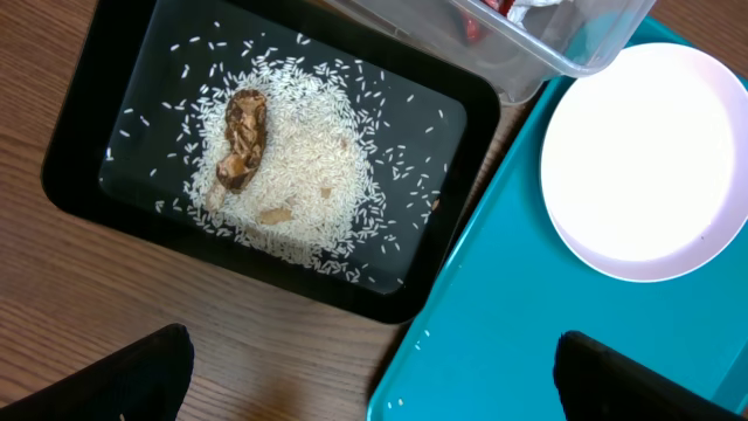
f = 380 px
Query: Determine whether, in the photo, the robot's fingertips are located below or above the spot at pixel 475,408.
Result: Above.
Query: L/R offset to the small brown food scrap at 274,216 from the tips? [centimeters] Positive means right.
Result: -7.7
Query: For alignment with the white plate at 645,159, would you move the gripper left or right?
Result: right
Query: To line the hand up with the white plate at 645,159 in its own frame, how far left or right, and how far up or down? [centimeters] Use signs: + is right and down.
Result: 22.4, 2.6
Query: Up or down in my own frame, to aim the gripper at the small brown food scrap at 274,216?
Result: down
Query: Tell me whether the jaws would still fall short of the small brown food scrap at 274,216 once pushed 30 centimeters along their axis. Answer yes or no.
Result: No.
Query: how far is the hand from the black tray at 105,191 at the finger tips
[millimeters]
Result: 279
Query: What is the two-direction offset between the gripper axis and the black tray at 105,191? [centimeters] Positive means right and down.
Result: -20.2, 3.9
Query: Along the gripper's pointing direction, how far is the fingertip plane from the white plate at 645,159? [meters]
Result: 0.228
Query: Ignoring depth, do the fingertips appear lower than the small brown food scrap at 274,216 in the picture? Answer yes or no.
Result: Yes.
